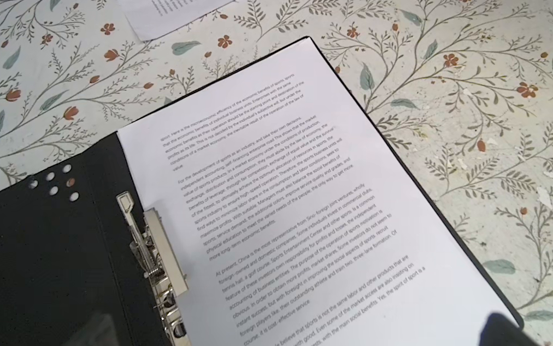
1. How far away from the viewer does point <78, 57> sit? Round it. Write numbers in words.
forty-one centimetres
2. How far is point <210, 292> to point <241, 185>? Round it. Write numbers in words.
eight centimetres
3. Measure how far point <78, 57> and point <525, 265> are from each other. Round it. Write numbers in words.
forty-seven centimetres
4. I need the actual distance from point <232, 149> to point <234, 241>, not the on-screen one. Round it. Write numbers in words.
eight centimetres
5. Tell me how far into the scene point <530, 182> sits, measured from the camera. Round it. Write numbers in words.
thirty-one centimetres
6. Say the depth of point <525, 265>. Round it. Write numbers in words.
twenty-eight centimetres
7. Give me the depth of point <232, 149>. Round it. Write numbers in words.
thirty-four centimetres
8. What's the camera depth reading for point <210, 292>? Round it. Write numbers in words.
thirty centimetres
